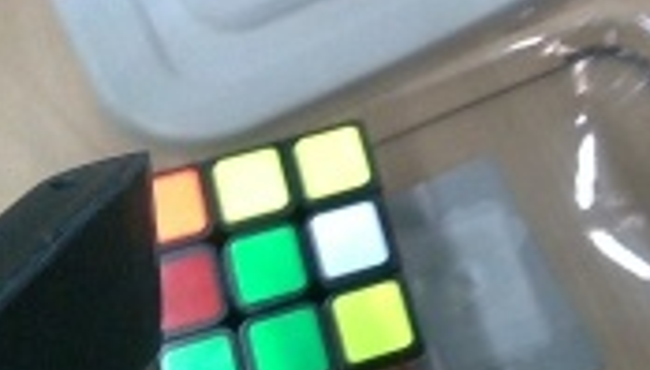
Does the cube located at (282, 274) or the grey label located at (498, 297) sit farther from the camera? the grey label
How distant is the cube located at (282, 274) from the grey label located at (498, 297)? 8.0 centimetres
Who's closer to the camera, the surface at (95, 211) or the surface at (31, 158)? the surface at (95, 211)
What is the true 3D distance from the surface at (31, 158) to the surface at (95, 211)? 19.3 centimetres
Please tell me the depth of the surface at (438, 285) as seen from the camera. 23.5 centimetres
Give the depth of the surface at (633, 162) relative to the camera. 24.2 centimetres
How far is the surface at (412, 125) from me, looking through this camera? 25.3 centimetres
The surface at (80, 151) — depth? 25.9 centimetres
